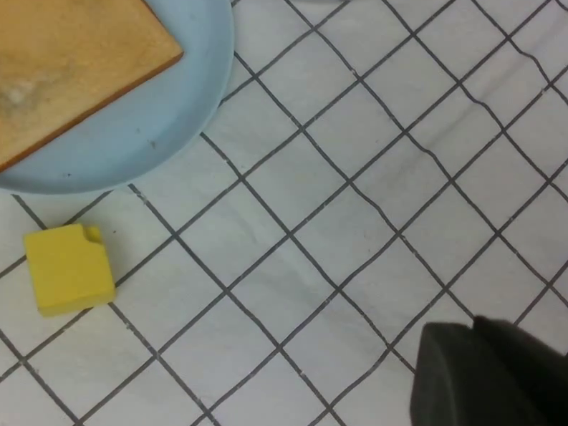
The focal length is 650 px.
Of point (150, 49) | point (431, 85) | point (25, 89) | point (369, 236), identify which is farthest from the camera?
point (431, 85)

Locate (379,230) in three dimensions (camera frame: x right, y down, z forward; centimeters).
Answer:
(5.3, 1.0, 36.8)

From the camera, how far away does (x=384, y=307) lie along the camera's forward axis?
0.360 m

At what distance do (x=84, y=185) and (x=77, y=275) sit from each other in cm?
5.5

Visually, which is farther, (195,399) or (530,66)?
(530,66)

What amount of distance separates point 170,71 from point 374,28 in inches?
5.05

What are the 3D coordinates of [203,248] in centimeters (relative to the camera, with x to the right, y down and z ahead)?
(-4.2, 1.9, 33.9)

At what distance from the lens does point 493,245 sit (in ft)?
1.267

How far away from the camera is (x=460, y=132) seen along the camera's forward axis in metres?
0.396

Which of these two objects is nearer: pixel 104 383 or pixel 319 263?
pixel 104 383

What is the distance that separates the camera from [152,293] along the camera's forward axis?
0.327 meters

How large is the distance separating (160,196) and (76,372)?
0.098 metres

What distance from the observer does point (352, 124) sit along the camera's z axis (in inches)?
14.87

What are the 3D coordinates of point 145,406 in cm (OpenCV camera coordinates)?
(-6.8, 9.5, 31.4)

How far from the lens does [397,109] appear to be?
388 millimetres

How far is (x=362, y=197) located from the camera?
1.213 ft

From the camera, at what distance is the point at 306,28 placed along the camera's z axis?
382mm

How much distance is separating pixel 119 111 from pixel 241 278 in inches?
4.35

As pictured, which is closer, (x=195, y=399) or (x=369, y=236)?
(x=195, y=399)

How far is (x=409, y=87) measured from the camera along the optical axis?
1.289ft

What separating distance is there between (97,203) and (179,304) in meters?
0.068

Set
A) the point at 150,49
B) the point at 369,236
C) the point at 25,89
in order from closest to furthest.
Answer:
the point at 25,89
the point at 150,49
the point at 369,236

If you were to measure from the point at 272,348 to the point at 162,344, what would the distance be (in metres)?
0.057
